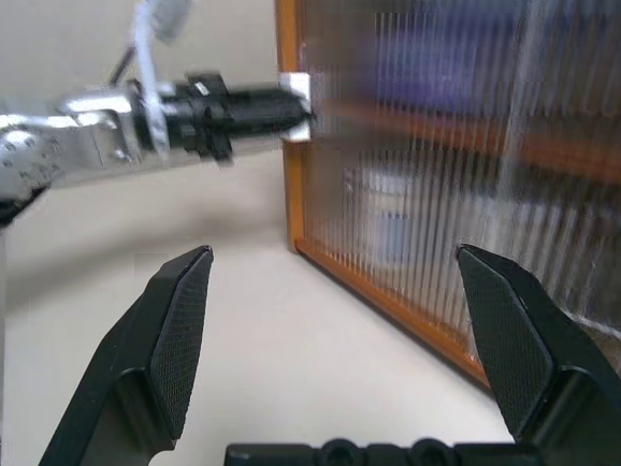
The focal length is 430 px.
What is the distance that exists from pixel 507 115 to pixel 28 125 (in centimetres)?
29.4

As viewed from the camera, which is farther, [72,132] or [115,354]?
[72,132]

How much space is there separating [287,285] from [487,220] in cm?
21.8

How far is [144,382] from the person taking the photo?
0.067 meters

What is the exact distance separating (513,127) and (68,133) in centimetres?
27.8

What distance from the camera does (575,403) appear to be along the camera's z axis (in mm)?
67

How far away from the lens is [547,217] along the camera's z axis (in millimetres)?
211

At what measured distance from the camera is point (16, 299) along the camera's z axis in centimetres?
39.2

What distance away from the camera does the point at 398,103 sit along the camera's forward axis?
275mm

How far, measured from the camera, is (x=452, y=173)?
0.252 metres

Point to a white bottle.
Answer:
(387, 208)

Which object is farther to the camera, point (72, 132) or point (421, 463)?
point (72, 132)

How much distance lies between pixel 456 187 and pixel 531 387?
0.194 meters

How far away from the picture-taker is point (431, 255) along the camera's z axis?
11.43 inches

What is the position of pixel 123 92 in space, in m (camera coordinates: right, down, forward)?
(-0.133, -0.100, 0.297)

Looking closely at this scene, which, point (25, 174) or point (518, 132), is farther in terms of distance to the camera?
point (25, 174)

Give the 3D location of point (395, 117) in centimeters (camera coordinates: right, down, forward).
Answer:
(5.6, -7.6, 28.0)

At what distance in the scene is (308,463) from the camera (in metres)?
0.060
